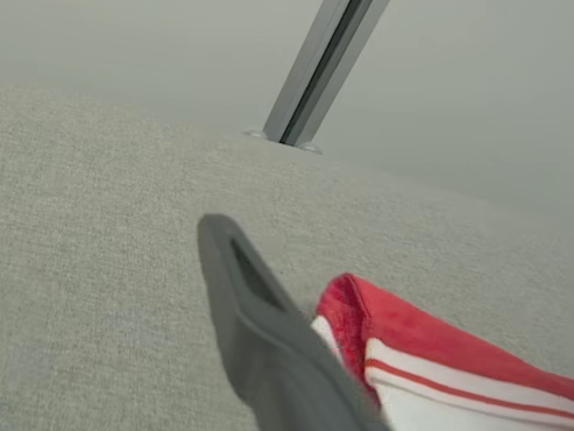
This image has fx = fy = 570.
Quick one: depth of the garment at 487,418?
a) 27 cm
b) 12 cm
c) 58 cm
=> a
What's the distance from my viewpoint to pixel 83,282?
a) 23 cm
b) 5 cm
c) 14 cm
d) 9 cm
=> a
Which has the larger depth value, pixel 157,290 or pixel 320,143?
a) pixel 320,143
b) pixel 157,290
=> a
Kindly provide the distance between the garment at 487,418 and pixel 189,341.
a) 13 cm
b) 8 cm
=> a
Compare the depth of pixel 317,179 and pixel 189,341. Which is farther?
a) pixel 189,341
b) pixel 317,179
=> b
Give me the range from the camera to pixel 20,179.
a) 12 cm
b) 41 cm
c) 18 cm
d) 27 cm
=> d
